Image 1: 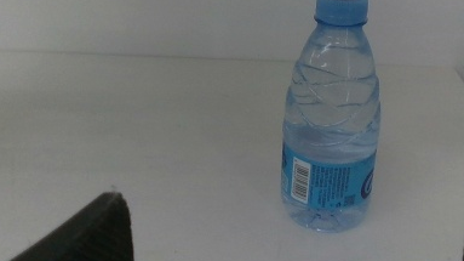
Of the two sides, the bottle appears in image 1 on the right.
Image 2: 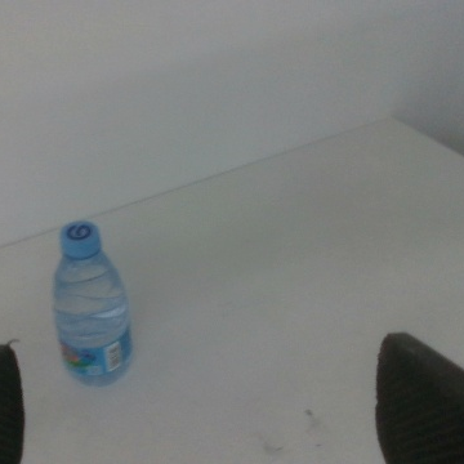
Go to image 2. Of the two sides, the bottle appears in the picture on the left.
